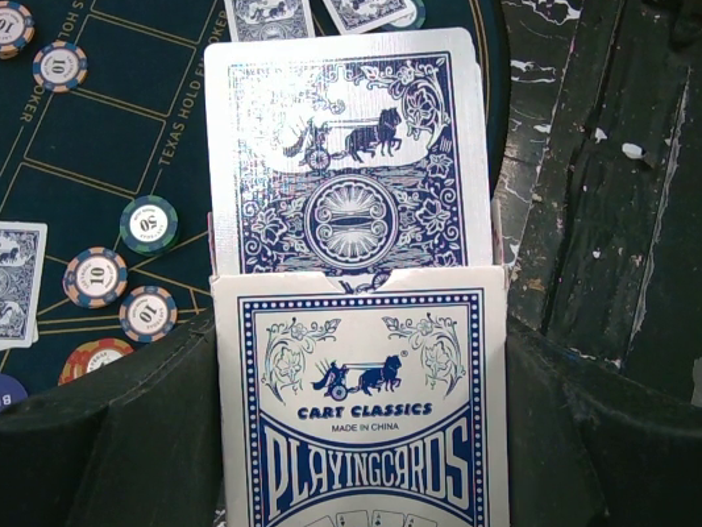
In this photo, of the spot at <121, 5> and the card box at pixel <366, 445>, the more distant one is the spot at <121, 5>.
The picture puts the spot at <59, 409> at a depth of 7.5 centimetres.
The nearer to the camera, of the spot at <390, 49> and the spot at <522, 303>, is the spot at <390, 49>.
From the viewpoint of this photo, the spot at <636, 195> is 39.7 centimetres away.
